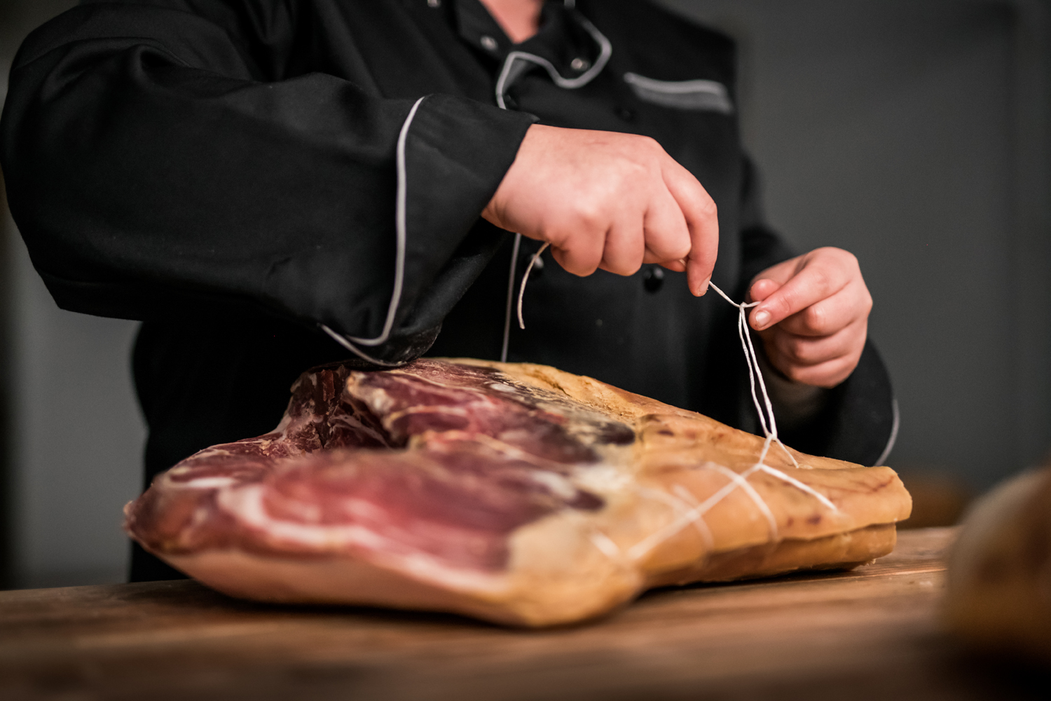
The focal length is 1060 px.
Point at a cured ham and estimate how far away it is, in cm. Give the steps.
Pixel: (504, 496)
Edge pixels: (141, 496), (908, 501)
Size in the image = √((908 - 141)² + (501 - 496)²) = 767 px
Real size ≈ 44.0 cm
Depth = focal length · real size / size in the image = 1060 · 44.0 / 767 = 60.8 cm
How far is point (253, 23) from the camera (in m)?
0.851
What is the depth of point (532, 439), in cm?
64.7
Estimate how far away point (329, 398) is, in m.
0.730
